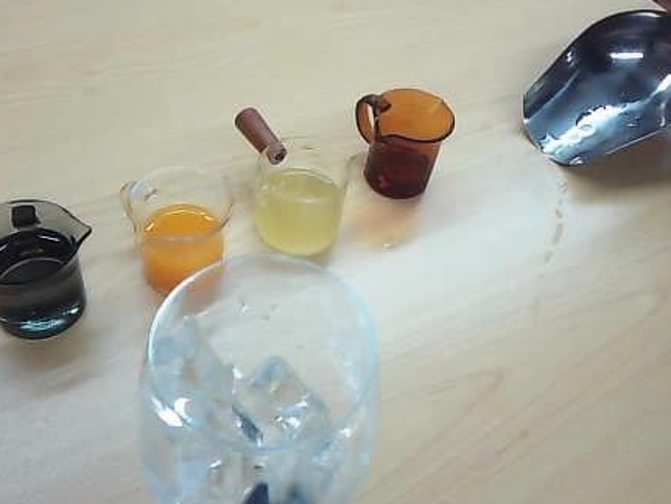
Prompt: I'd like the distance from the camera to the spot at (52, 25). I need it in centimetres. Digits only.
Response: 59.5

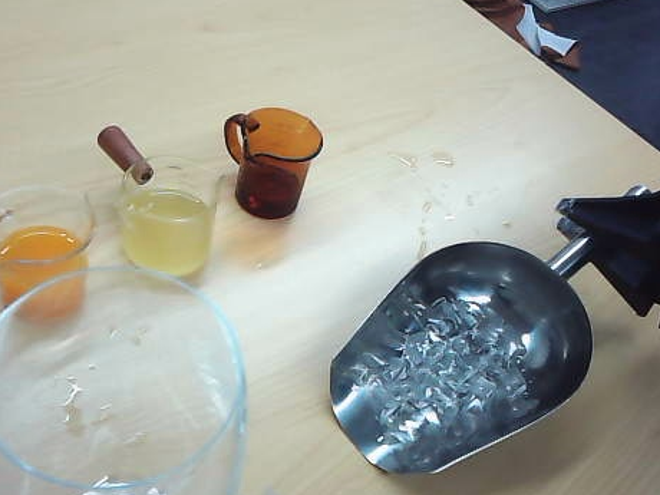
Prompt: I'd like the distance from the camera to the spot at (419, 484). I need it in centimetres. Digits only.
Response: 37.7

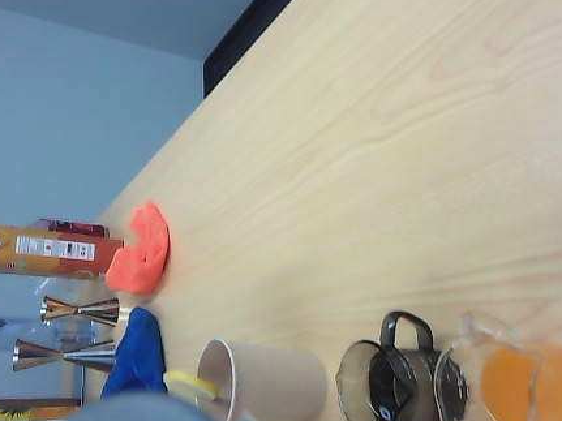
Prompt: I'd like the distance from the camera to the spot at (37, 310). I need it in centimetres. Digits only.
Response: 196.4

